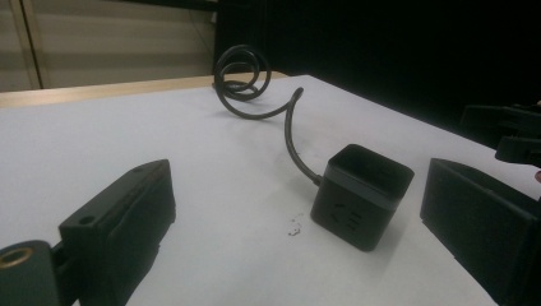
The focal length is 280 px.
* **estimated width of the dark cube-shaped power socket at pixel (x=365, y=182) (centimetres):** 5.5
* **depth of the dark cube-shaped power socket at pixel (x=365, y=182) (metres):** 0.200
